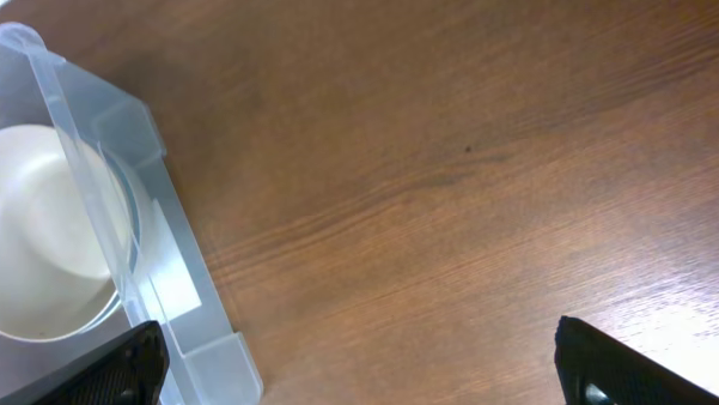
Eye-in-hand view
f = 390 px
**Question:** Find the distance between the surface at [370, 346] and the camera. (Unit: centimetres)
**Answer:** 37 centimeters

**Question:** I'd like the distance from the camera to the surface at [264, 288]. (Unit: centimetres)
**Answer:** 39 centimeters

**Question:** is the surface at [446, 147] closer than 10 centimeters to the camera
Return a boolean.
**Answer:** false

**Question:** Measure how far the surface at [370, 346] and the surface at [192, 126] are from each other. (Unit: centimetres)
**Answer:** 29 centimeters

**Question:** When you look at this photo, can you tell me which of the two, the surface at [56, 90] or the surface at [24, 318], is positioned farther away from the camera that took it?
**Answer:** the surface at [24, 318]

